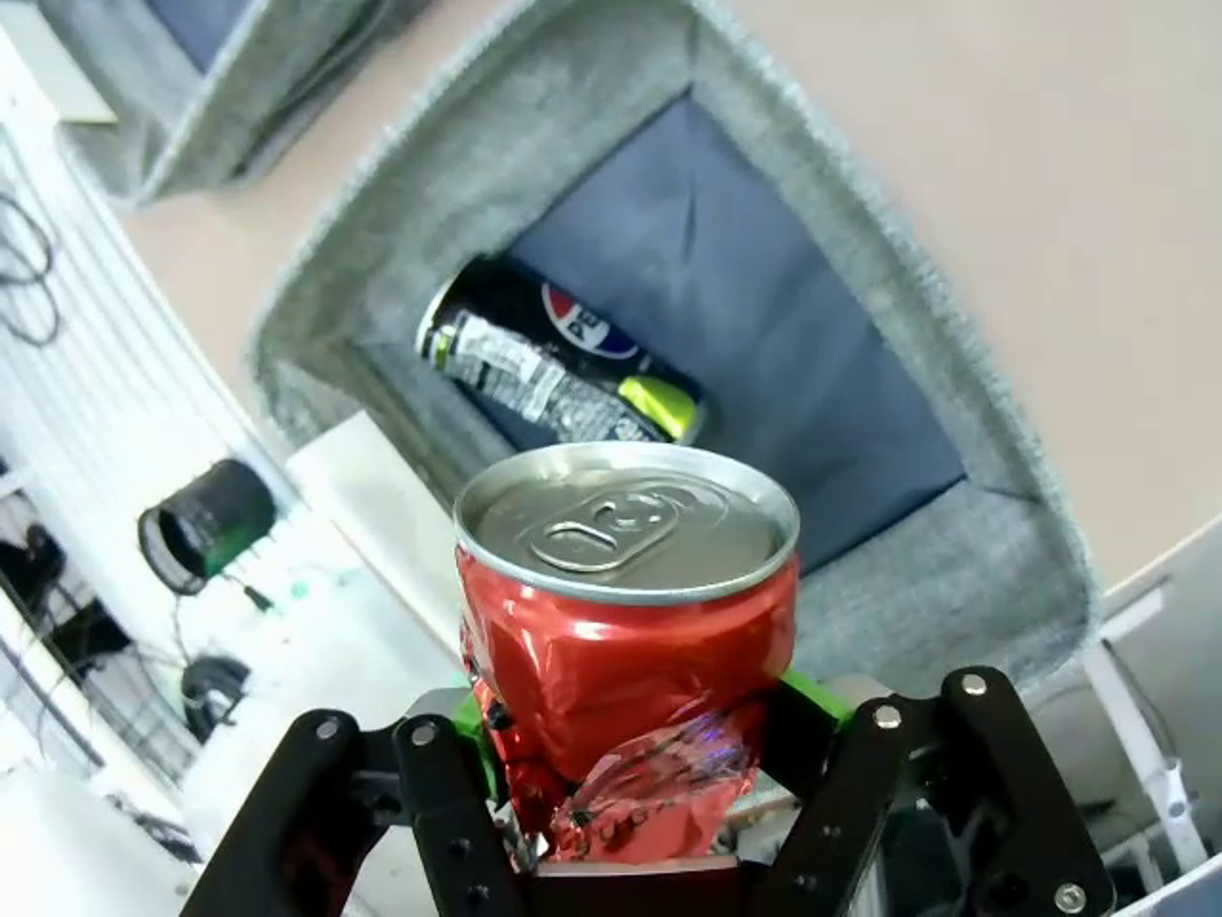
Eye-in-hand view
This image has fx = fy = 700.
<question>Depth of the red can at (x=631, y=568) from the viewer? Give it in meters.</question>
<answer>Approximately 0.112 meters</answer>
<question>Quick check: width of the black can at (x=503, y=329)? Give it in meters.</question>
<answer>Approximately 0.049 meters</answer>
<question>The black can at (x=503, y=329) — how long is it? Give it in meters.</question>
<answer>Approximately 0.112 meters</answer>
<question>distance camera the black can at (x=503, y=329)
Give it in meters.</question>
<answer>Approximately 0.256 meters</answer>
